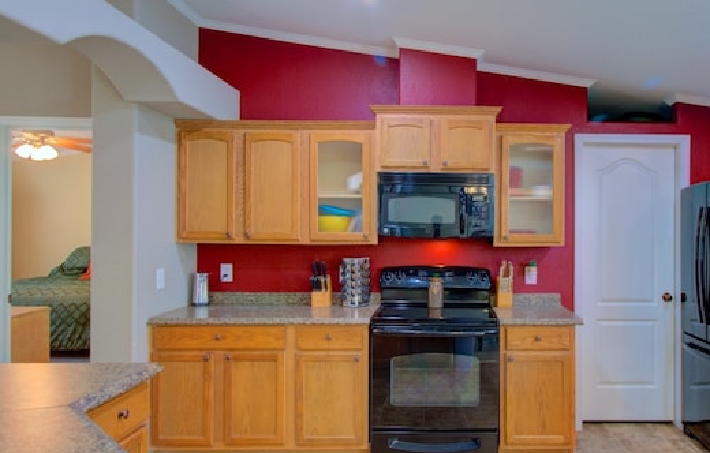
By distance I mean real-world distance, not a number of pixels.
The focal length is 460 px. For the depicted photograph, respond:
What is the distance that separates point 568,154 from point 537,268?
2.79ft

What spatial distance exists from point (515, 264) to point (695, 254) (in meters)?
1.12

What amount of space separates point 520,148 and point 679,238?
142cm

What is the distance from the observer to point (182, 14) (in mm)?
3098

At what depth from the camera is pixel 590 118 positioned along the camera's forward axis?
3.67 m

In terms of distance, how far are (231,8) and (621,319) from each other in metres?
3.46

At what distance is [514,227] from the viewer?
9.75 ft

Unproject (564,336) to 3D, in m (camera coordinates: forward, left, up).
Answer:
(2.65, -1.23, -0.65)

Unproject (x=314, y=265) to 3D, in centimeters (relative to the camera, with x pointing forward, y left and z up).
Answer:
(318, 27, -27)

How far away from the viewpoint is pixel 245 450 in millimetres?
2814

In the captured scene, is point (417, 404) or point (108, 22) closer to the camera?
point (108, 22)

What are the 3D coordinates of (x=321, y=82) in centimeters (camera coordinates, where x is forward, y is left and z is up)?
(331, 23, 102)

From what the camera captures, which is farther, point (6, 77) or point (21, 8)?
point (6, 77)

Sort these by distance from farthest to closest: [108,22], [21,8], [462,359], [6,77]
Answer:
[6,77] → [462,359] → [108,22] → [21,8]

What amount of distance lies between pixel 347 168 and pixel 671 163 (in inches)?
93.7

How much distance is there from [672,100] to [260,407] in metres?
3.55

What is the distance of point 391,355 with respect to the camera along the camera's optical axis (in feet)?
8.78

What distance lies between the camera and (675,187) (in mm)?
3245

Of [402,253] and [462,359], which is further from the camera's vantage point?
[402,253]

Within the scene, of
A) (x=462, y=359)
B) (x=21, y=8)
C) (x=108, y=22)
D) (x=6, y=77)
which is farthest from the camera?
(x=6, y=77)

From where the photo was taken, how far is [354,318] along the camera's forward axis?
2761mm

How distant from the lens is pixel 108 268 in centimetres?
268

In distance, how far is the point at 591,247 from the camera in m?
3.29
